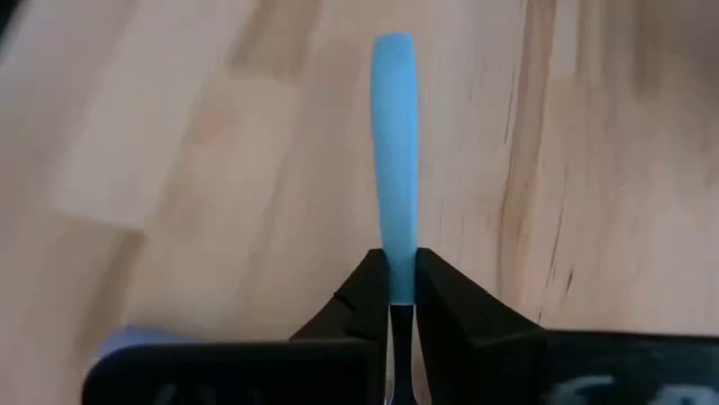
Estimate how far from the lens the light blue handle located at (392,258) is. 9.8 cm, roughly.
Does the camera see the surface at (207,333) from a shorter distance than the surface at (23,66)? yep
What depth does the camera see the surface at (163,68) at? Around 14.6 cm.
